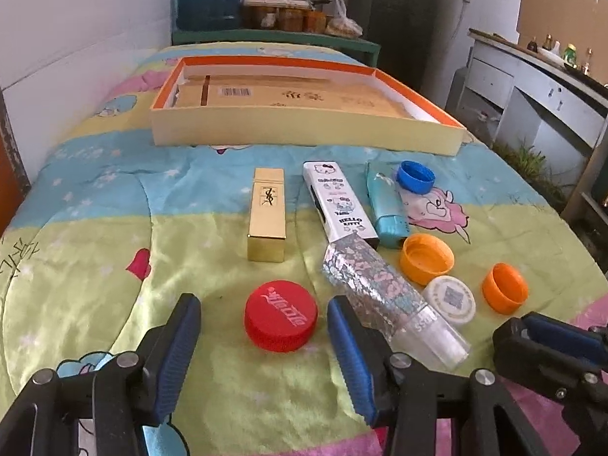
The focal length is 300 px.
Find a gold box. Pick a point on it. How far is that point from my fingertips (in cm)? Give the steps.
Where the fingertips would meet: at (264, 302), depth ≈ 13.1 cm
Gold box: at (267, 205), depth ≈ 15.6 cm
Forward = object depth - fingertip depth = 15.6 - 13.1 = 2.5 cm
Right of the fingertips ≈ 0.1 cm
Down from the fingertips ≈ -4.4 cm
Distance = sqrt(forward^2 + right^2 + down^2) = sqrt(2.5^2 + 0.1^2 + (-4.4)^2) = 5.1 cm
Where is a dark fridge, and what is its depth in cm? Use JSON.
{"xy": [409, 7], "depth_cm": 155.5}
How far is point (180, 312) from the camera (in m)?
0.103
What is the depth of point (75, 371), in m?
0.093
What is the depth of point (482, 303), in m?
0.131
